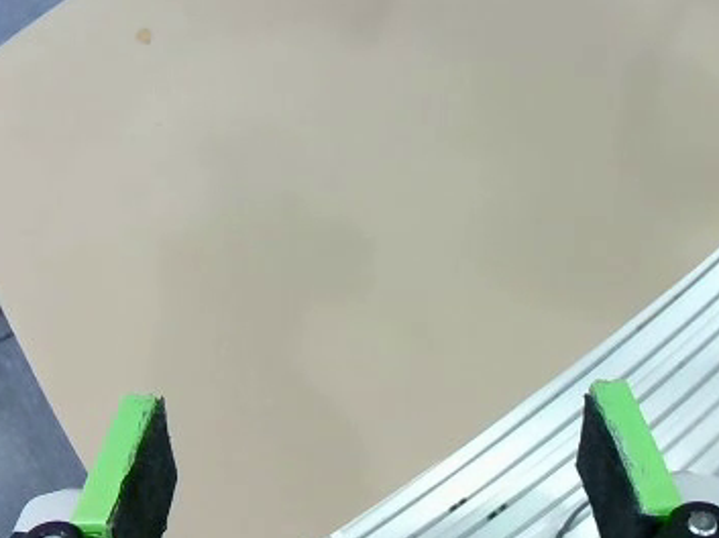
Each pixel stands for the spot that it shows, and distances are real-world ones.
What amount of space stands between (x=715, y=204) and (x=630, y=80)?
0.143 m

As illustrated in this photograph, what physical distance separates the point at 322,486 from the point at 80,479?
3.637 feet

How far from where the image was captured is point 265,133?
26.54 inches

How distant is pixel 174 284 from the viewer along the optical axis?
0.652m

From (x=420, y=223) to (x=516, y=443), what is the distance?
0.847 ft

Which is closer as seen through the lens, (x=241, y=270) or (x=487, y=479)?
(x=241, y=270)

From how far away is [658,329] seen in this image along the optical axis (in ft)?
2.431

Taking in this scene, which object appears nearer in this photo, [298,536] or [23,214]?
[298,536]

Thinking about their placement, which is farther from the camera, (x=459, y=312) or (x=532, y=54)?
(x=532, y=54)

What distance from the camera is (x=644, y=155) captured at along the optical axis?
0.640 metres

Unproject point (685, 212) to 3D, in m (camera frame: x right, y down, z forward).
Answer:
(0.295, -0.047, 0.626)

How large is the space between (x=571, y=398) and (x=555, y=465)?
0.071 meters

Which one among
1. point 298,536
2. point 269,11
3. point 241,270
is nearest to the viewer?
point 298,536

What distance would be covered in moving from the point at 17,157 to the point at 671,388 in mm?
716

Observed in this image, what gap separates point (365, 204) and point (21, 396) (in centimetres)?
123.5

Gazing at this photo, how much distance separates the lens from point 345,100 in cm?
67.4

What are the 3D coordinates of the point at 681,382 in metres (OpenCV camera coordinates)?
(0.338, 0.124, 0.729)

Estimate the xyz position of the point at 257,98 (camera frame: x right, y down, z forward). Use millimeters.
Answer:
(-97, -159, 682)

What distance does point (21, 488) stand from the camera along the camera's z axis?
4.944 feet

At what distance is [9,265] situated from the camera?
668 mm

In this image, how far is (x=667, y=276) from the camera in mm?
617

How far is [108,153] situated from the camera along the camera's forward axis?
0.683 metres

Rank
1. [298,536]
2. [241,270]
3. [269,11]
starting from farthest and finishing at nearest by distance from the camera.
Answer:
[269,11], [241,270], [298,536]
